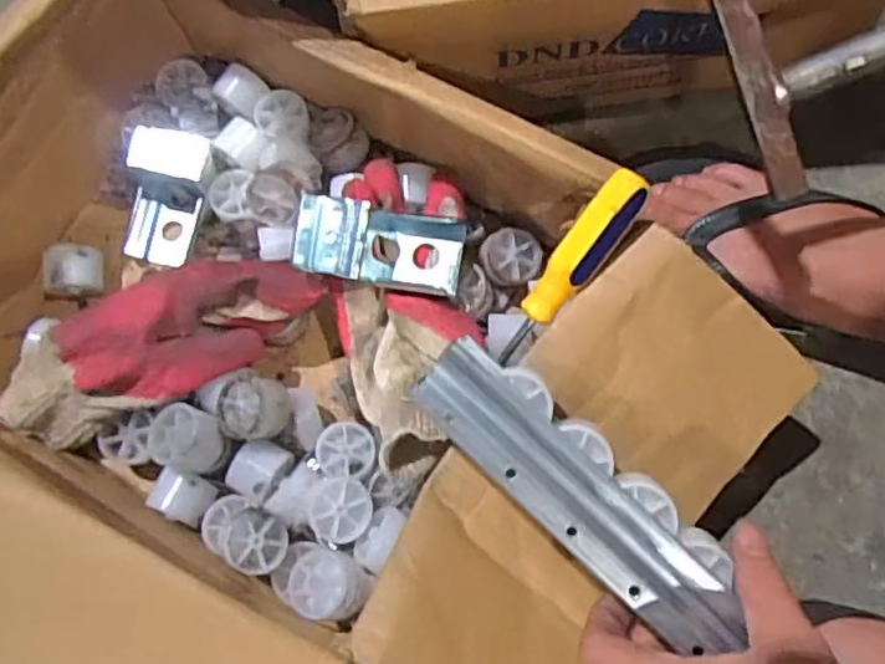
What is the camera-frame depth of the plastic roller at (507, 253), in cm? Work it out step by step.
Edges: (479, 257), (543, 257)
Actual size across the line of sight ≈ 4.0 cm
Apparent size = 543 - 479 = 64 px
Focal length ≈ 770 px
Depth = focal length × actual size / apparent size = 770 × 4.0 / 64 = 48.1 cm
